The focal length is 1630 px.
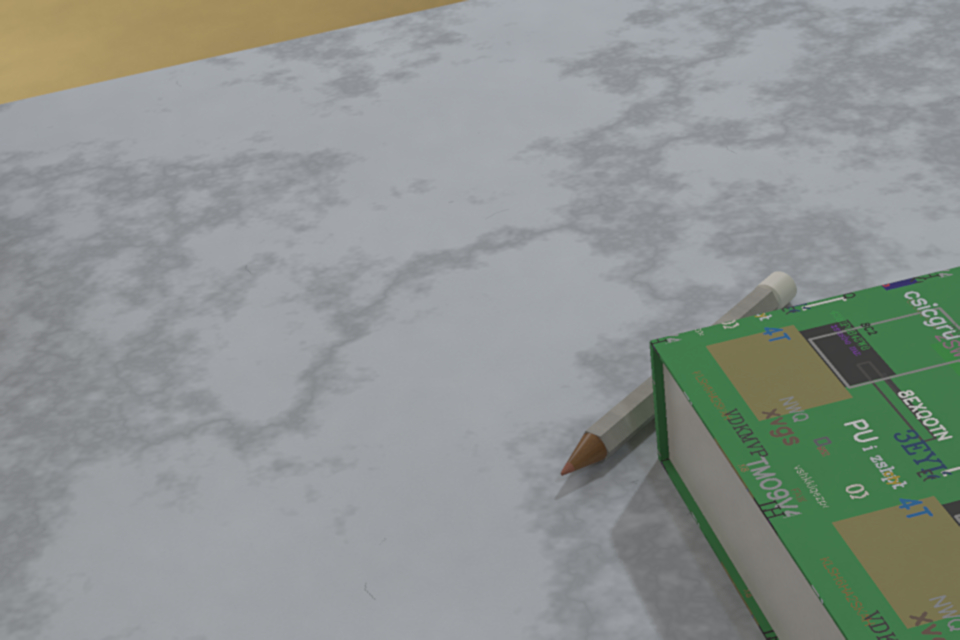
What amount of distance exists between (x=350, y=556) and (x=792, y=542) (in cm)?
10.6

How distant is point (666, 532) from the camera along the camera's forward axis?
34.9 centimetres

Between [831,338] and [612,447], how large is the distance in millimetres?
56

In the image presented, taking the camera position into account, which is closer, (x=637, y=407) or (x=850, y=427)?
(x=850, y=427)

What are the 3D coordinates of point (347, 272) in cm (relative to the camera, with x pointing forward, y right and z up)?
(46.2, -3.8, 1.4)

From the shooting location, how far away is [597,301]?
43.3cm

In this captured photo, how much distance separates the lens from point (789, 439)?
0.318m

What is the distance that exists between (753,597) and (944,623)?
6.1 cm

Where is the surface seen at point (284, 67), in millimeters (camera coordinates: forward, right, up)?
(597, -72, 93)

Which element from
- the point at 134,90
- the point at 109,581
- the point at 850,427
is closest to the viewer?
the point at 850,427

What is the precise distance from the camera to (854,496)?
11.84 inches

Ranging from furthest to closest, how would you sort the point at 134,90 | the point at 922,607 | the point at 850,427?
the point at 134,90 > the point at 850,427 > the point at 922,607

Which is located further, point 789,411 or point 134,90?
point 134,90

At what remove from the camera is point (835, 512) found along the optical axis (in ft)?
0.976

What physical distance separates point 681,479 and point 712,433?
1.66 inches

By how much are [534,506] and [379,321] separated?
0.309ft

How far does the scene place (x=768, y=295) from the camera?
1.348 feet

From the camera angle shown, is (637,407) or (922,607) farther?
(637,407)

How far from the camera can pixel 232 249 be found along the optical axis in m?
0.482

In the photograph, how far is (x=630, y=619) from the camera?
328 mm

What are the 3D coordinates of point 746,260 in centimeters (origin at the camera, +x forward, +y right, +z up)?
(44.2, 7.2, 1.6)

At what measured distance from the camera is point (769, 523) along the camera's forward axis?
0.298 metres

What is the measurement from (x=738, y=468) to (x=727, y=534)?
29 millimetres
